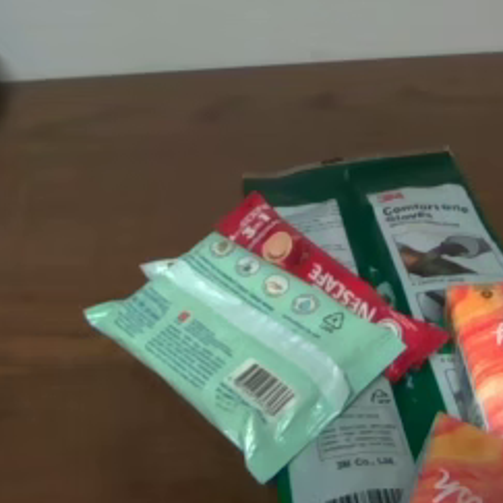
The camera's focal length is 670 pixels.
A grasp on the pale green packet requires a jaw opening of about 7.6 centimetres.
The camera sees the red sachet at a depth of 38.3 centimetres.
Straight-line distance, the red sachet seen at (x=251, y=226) to the pale green packet seen at (x=255, y=344): 9.9 centimetres.
